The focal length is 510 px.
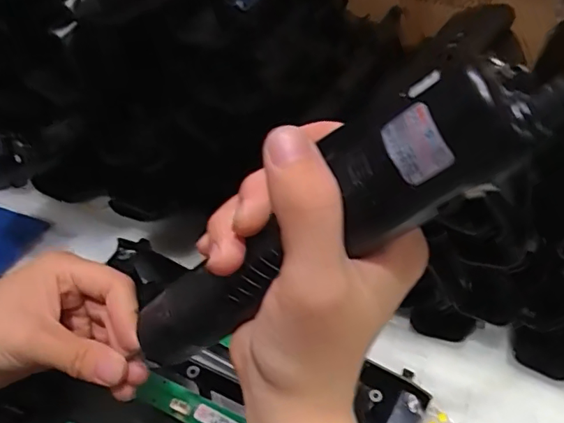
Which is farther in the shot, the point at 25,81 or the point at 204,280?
the point at 25,81

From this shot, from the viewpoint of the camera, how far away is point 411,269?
199mm

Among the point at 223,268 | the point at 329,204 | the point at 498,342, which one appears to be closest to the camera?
the point at 329,204

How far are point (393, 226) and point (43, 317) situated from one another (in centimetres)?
21.3

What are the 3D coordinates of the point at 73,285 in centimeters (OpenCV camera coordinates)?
(-11.9, 4.3, 30.5)

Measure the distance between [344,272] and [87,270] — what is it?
0.189 m

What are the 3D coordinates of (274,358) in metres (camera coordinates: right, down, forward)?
(-0.002, 0.051, 0.178)

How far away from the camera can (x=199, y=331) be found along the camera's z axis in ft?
0.758

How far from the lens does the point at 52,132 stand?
37.2cm

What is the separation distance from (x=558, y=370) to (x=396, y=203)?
29.5cm

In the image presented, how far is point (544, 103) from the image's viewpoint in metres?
0.139

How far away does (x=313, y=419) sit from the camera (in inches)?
7.12

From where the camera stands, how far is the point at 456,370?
385 mm

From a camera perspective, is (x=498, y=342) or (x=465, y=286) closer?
(x=465, y=286)

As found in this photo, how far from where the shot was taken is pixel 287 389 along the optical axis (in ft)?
0.589

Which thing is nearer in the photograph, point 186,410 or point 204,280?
point 204,280

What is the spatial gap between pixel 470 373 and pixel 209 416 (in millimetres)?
197

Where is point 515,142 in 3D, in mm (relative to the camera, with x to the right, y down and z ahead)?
(68, -20, 146)

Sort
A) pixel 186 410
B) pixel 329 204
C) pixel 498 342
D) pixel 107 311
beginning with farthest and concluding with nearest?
pixel 498 342, pixel 186 410, pixel 107 311, pixel 329 204

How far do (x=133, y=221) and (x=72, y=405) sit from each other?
0.181 meters

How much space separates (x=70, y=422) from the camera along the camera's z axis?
334 mm

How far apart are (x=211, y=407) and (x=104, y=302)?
0.102 m

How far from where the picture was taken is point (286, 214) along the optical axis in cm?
16.0
